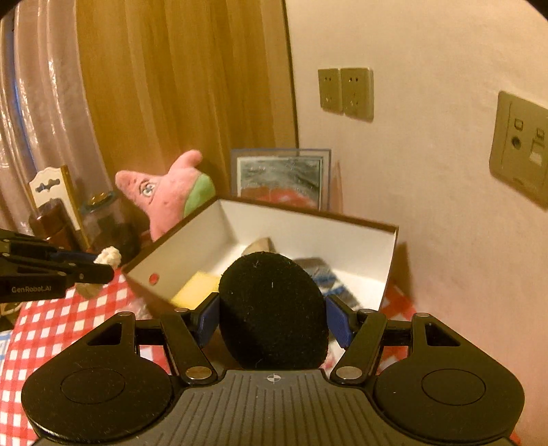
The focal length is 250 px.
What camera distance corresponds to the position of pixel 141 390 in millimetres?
46

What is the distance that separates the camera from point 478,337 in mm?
233

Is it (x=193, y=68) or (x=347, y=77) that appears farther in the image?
(x=193, y=68)

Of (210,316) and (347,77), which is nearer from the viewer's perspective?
(210,316)

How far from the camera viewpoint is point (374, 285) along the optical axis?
1.316 ft

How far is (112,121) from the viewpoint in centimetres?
46.0

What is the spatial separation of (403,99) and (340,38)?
17.8 cm

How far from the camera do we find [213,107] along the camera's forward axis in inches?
20.98

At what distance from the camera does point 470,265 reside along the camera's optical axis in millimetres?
242

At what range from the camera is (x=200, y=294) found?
0.386 m

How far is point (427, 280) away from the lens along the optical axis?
32.6 cm

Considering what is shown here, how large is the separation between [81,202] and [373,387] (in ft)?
5.162

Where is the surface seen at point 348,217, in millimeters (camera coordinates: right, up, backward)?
(111, 31, -372)

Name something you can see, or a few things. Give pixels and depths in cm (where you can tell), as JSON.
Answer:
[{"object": "dark brown canister", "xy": [51, 222]}, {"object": "yellow sponge", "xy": [197, 288], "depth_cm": 39.7}]

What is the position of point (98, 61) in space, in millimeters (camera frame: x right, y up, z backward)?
(-392, 394, -366)

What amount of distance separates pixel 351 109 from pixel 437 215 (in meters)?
0.232

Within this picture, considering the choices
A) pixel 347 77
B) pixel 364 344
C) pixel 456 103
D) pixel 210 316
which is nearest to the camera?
pixel 364 344

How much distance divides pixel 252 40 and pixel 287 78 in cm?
13.3
